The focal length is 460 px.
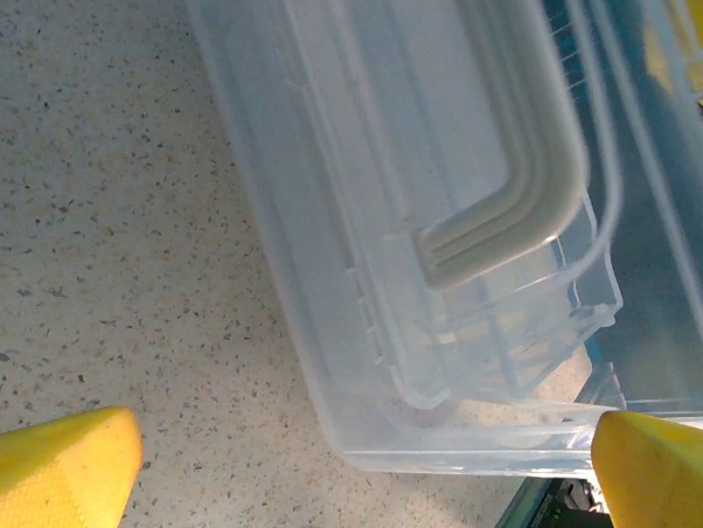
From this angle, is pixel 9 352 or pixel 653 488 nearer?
pixel 653 488

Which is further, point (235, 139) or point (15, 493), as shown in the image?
point (235, 139)

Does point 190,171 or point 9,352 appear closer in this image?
point 9,352

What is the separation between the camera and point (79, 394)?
0.191 m

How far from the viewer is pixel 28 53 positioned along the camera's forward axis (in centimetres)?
21.0

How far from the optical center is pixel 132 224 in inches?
8.83

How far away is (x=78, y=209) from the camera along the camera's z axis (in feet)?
0.685

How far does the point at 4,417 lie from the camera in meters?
0.173

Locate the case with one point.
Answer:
[335,222]

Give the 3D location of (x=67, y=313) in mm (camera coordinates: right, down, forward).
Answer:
(-122, 21, 195)

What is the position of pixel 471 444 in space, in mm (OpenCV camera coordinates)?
(97, 146, 363)

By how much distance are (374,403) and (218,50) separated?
0.251m

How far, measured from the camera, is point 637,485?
0.256 feet

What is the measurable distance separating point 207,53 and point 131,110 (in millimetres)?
71

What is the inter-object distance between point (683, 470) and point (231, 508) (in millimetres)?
211

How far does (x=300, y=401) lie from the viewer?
0.267 m

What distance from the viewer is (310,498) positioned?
255 millimetres
